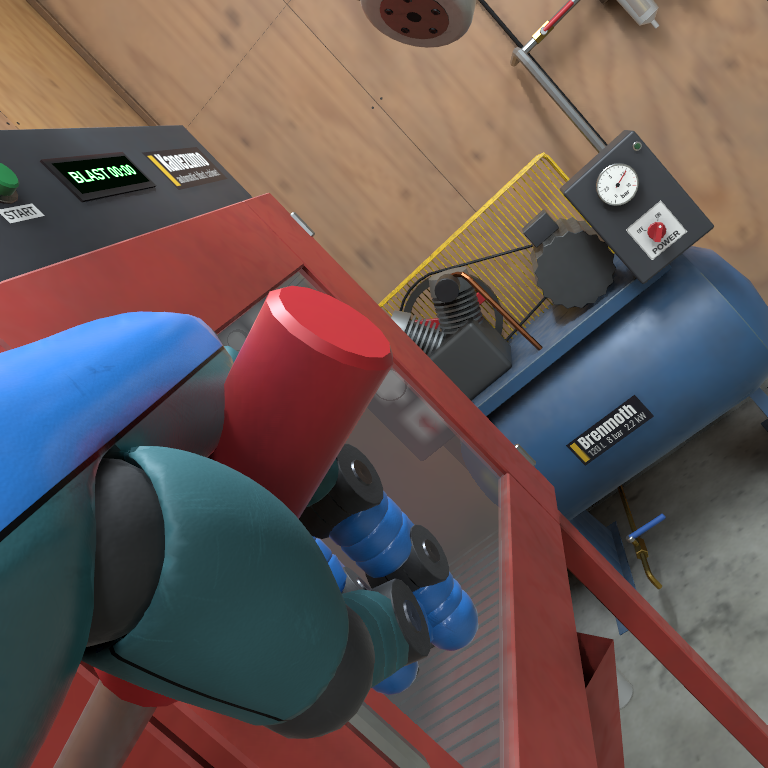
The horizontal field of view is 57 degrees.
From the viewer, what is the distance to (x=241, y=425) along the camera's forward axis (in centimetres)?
11.5

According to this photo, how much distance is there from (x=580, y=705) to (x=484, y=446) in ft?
0.980

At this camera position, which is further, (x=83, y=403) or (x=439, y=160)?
(x=439, y=160)

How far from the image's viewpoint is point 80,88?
1975mm

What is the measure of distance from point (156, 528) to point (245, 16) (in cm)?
226.8

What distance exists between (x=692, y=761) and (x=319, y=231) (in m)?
1.698

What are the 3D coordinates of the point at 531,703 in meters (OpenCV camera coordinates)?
(0.102, 0.222, 0.489)

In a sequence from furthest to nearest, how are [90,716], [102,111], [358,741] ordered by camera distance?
[102,111] → [358,741] → [90,716]

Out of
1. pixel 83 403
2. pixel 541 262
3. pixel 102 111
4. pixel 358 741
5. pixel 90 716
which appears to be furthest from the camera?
pixel 102 111

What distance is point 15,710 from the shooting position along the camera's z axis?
6.3 cm

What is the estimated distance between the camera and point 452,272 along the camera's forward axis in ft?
5.858

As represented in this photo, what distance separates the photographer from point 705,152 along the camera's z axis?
6.521 feet

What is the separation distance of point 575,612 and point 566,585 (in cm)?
149.9

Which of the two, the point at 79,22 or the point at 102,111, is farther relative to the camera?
the point at 79,22

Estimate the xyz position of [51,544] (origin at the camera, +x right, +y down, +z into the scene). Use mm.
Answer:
(-32, 15, 67)

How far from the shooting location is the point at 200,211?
66.7 cm

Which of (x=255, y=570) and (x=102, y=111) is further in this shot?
(x=102, y=111)

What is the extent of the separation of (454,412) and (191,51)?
179.1 centimetres

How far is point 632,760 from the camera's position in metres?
1.517

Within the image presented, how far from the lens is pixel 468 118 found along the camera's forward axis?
2049 millimetres

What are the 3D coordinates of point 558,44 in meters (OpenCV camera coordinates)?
(0.483, -0.939, 1.947)

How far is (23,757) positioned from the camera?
6.5cm

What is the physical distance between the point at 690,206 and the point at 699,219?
3.3 cm
